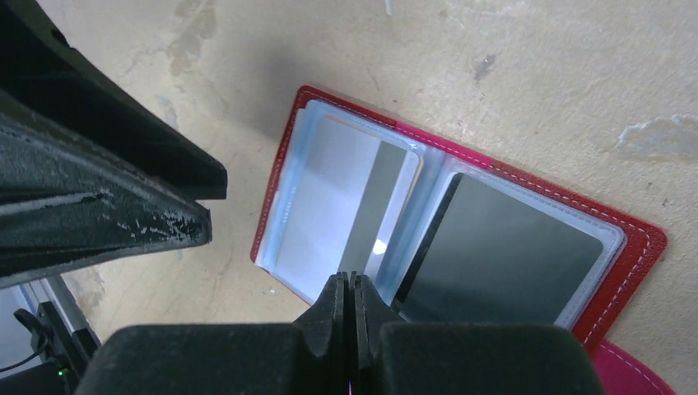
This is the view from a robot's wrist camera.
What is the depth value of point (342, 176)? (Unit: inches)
6.7in
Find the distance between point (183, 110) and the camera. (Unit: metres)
0.244m
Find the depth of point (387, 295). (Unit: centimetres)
16.0cm
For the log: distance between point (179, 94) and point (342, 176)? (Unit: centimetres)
15.2cm
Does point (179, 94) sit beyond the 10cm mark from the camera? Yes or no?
yes
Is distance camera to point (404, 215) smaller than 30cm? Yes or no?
yes
